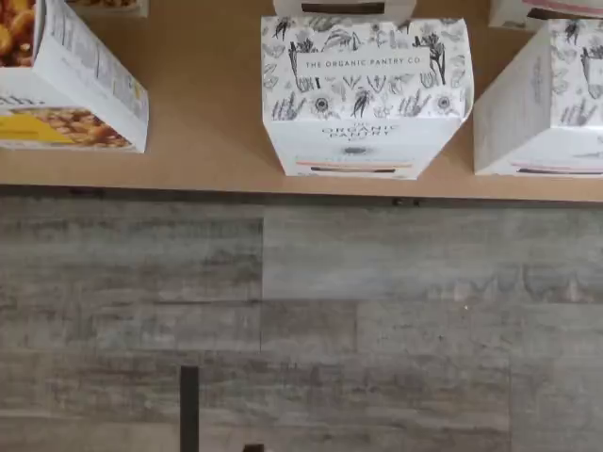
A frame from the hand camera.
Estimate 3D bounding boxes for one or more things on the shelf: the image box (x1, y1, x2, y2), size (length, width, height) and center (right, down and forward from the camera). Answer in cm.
white patterned box: [262, 17, 474, 179], [12.1, 6.6, 19.2], [4.1, -8.0, 42.3] cm

